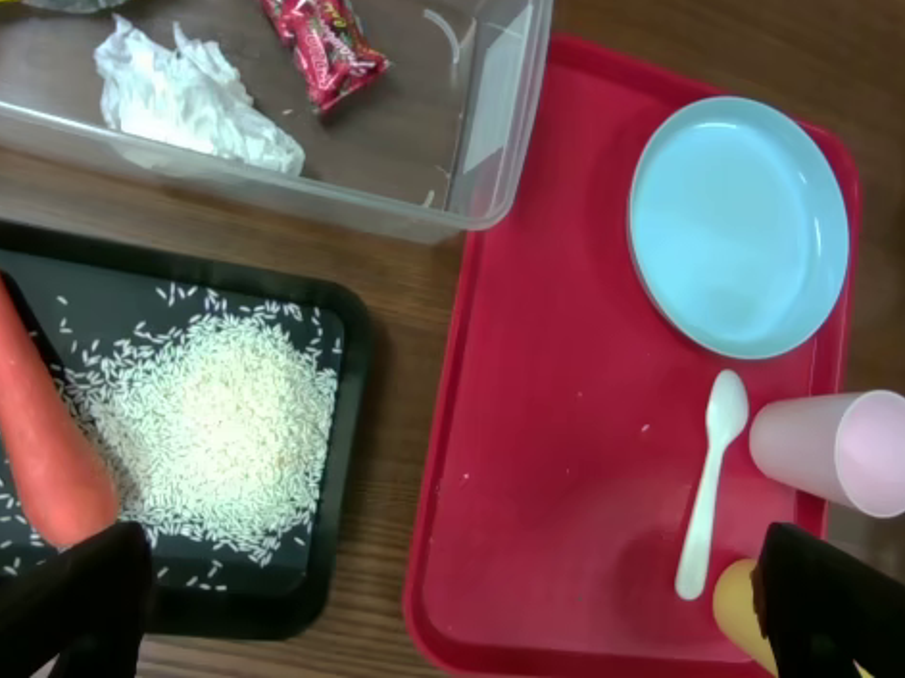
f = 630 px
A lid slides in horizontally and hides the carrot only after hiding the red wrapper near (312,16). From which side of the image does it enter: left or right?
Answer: right
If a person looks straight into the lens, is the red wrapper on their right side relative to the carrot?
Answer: no
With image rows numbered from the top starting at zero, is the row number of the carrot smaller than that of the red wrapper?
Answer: no
